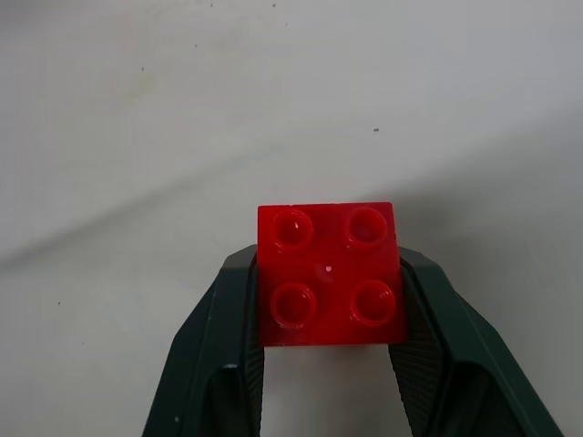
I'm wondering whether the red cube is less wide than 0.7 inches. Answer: Nope.
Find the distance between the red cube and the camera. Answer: About 2.9 inches from the camera.
